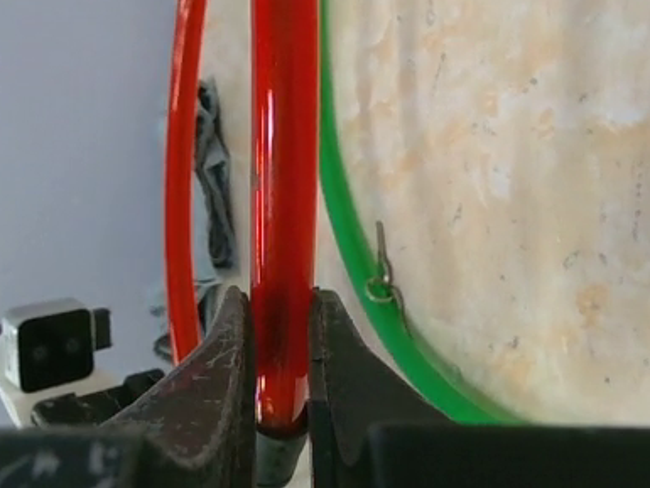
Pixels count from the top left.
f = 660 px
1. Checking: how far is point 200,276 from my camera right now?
I'd estimate 57.0 centimetres.
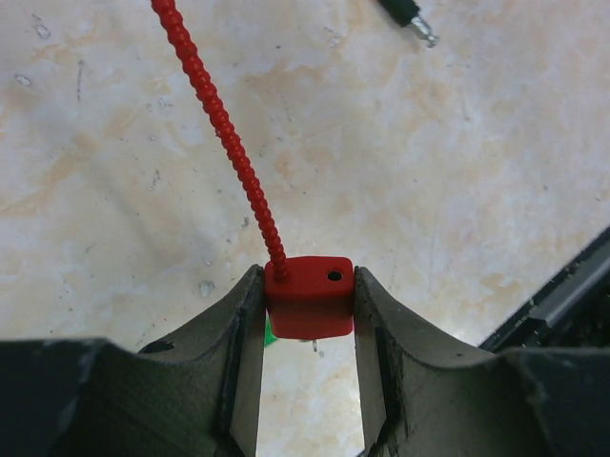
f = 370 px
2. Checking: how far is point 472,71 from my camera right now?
I'd estimate 29.1 centimetres.
